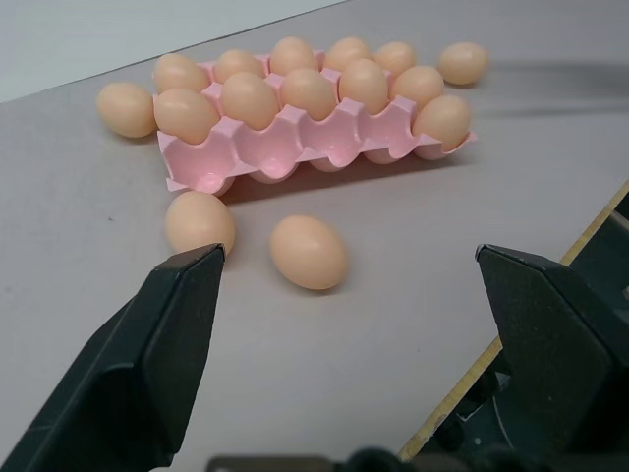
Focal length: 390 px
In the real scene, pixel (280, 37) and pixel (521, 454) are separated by 0.435 m, point to point.
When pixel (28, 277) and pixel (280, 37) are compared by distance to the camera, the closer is pixel (28, 277).
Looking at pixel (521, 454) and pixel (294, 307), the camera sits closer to pixel (521, 454).
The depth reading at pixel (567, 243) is 0.272 m.
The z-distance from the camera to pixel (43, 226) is 0.240 m.
